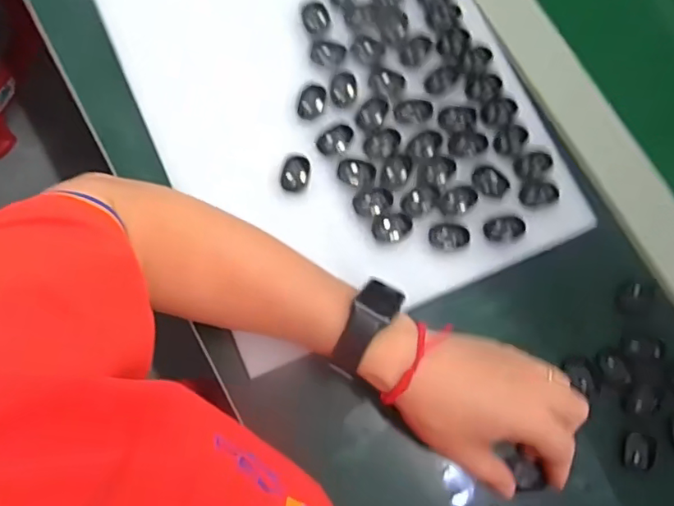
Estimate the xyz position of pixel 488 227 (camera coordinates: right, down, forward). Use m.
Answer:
(0.101, -0.017, 0.402)

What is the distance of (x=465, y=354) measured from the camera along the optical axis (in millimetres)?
342

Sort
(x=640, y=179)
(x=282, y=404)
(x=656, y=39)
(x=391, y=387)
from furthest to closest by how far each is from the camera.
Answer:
(x=656, y=39), (x=640, y=179), (x=282, y=404), (x=391, y=387)

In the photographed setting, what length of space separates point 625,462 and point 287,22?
38.1 cm

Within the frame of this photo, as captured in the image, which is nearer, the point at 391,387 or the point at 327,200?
the point at 391,387

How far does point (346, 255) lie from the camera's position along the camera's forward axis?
0.394m

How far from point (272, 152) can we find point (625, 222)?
0.834 feet

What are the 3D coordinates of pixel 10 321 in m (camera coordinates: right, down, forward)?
(-0.127, 0.027, 0.208)

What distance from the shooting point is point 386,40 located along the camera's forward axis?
42.7cm

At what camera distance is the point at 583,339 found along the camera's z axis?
405 mm

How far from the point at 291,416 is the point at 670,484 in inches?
9.86

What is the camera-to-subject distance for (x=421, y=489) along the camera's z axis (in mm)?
385

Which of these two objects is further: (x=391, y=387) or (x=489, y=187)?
(x=489, y=187)

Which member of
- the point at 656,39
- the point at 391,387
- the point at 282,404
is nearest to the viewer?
the point at 391,387

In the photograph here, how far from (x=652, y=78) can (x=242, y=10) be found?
0.685 metres

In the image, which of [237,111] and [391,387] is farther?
[237,111]

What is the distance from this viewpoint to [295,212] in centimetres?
39.7

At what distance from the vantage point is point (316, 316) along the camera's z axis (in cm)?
32.8

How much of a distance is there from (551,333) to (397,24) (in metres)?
0.246

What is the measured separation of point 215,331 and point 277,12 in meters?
0.238

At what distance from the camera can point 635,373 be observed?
0.403m

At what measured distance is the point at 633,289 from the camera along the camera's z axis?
0.416 meters

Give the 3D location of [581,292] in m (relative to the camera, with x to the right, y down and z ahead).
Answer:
(0.165, 0.027, 0.410)
